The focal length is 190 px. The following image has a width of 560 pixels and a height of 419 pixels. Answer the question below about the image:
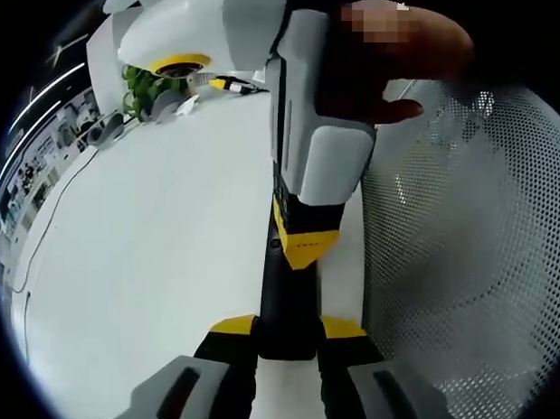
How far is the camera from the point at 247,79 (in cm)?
49.3

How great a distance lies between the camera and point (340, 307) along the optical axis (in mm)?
120

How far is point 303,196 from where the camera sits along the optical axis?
0.219 feet

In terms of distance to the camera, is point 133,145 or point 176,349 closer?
point 176,349

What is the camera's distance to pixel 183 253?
15.2 cm

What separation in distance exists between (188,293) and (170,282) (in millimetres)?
22

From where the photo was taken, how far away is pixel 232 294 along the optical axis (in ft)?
0.418

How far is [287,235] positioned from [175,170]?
229mm

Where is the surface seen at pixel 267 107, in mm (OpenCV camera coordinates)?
(-31, -235, 393)

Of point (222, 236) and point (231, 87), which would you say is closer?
point (222, 236)

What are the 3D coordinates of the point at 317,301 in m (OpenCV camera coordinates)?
(0.025, 0.062, 0.117)

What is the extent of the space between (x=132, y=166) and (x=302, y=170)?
361 millimetres

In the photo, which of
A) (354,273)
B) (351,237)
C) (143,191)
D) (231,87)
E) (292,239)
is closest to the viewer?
(292,239)

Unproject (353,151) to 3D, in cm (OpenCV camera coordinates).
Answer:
(2.2, -1.8, 5.4)

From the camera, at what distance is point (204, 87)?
509mm

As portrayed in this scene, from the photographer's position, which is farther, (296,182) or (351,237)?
(351,237)

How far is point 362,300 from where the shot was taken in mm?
122

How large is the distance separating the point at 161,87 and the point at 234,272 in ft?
1.944

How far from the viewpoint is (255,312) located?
4.65 inches

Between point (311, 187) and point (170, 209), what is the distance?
0.182 metres

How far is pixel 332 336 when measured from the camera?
0.074m

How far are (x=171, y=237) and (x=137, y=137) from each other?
1.373 ft

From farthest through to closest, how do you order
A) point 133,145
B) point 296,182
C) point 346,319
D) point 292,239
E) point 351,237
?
point 133,145
point 351,237
point 346,319
point 292,239
point 296,182
